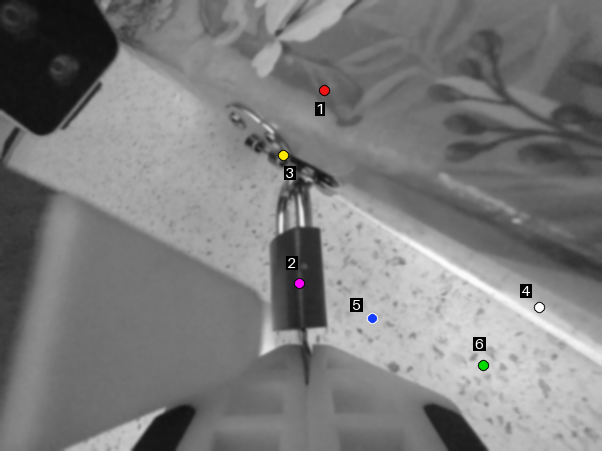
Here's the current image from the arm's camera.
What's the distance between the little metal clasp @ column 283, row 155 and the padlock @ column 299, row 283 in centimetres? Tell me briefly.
roughly 3.2 centimeters
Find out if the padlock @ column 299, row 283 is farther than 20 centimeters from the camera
No.
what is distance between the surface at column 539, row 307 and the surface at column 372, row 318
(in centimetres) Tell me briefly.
Approximately 5.2 centimeters.
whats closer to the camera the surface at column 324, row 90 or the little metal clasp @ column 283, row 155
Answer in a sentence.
Pretty sure it's the surface at column 324, row 90.
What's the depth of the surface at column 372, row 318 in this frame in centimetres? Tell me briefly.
Looks like 13.2 centimeters.
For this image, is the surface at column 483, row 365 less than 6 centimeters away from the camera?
No.
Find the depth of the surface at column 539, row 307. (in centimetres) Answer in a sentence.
It's roughly 10.6 centimeters from the lens.
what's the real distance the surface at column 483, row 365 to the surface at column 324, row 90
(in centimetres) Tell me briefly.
roughly 9.2 centimeters
